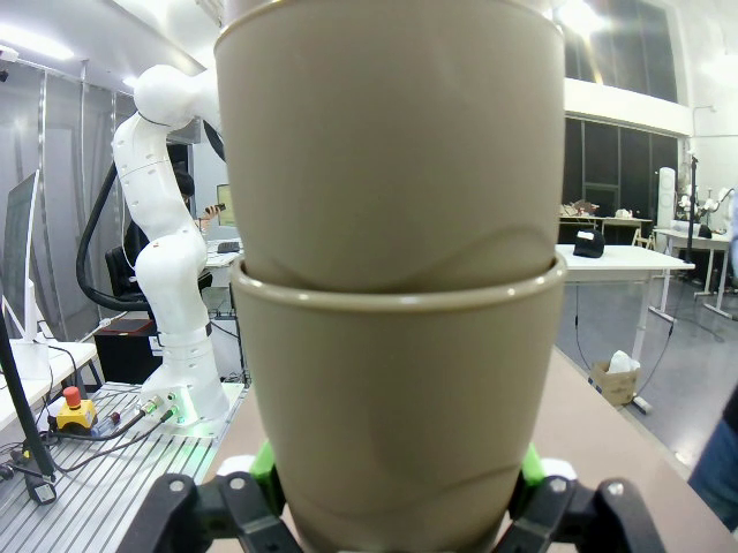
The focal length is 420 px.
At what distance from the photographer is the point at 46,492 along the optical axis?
0.502 metres

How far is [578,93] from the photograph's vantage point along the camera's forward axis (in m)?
4.964

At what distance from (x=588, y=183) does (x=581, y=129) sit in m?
0.844

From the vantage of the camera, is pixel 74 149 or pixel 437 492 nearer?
pixel 437 492

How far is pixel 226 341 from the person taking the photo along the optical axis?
243.1 cm

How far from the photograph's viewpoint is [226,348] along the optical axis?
243.7 cm

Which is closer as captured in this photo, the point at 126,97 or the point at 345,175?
the point at 345,175

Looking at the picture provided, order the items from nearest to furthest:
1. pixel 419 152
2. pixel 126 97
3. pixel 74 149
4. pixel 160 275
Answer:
1. pixel 419 152
2. pixel 160 275
3. pixel 74 149
4. pixel 126 97

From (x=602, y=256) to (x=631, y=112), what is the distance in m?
4.919

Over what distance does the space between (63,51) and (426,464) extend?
13.102 ft

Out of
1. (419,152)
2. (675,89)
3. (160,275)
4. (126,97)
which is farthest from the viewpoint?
(675,89)

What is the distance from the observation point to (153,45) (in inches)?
109.08

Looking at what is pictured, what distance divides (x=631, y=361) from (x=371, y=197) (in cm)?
253.1

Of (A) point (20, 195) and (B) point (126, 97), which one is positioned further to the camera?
(B) point (126, 97)

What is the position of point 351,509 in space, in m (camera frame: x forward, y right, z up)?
(0.084, -0.004, -0.048)

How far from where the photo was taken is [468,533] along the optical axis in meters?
0.088

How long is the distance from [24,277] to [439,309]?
3.141 feet

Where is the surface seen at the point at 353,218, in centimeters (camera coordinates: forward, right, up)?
(6.5, -0.2, 1.2)

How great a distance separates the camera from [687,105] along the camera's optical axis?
4.660 metres

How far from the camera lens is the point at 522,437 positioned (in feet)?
0.282

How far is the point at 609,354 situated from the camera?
277.9 centimetres

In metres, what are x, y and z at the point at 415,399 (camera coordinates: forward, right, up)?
(0.071, 0.008, -0.019)

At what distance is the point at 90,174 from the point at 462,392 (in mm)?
4600
